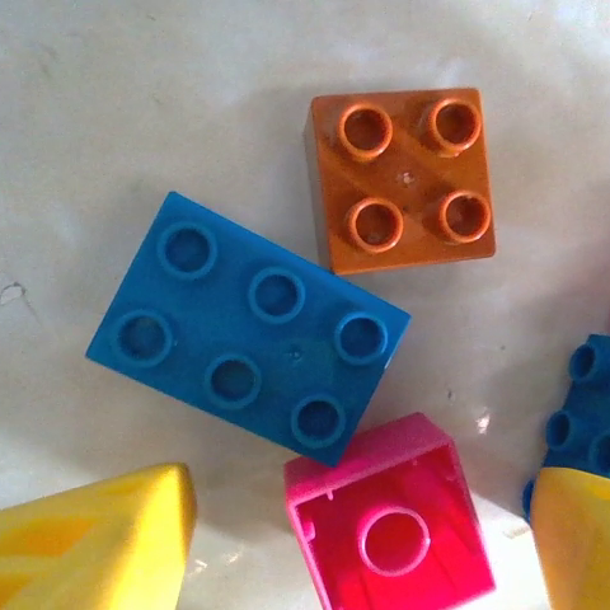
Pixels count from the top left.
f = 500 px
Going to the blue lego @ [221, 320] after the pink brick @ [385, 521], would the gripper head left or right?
Left.
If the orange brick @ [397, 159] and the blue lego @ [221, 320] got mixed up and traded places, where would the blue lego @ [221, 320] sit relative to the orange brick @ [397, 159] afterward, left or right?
Right.
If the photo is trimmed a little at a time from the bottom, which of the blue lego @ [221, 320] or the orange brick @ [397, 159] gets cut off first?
The blue lego.
